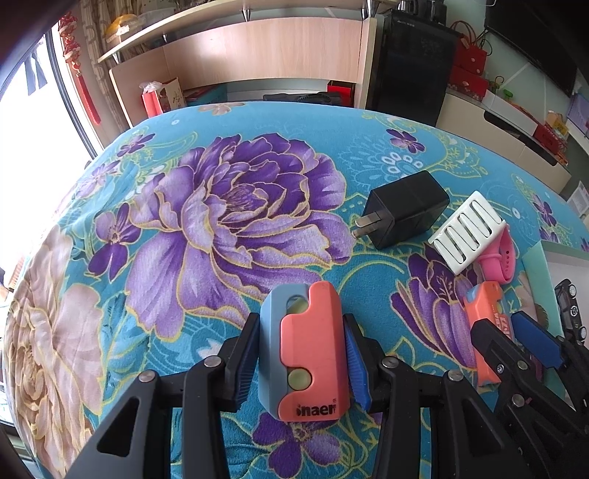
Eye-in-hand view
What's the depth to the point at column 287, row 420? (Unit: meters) Approximately 0.081 m.
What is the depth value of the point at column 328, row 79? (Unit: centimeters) Approximately 94.5 cm.
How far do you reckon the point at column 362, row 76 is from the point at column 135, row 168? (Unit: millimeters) Approximately 847 mm.
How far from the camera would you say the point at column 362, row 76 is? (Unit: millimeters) Approximately 626 mm.
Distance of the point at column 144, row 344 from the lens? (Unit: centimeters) Approximately 11.0 cm.
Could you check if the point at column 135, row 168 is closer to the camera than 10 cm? No.
